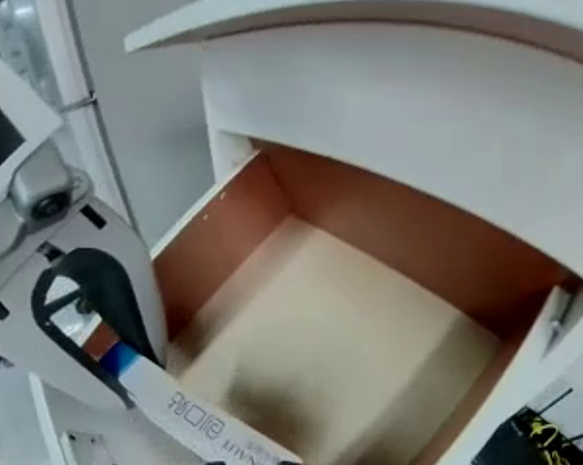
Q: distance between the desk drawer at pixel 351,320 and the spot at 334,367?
Approximately 48 mm

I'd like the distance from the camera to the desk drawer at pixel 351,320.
Approximately 264 mm

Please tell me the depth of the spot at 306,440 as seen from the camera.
Approximately 209 mm

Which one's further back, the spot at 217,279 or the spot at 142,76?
The spot at 142,76

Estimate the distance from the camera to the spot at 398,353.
Approximately 236 mm

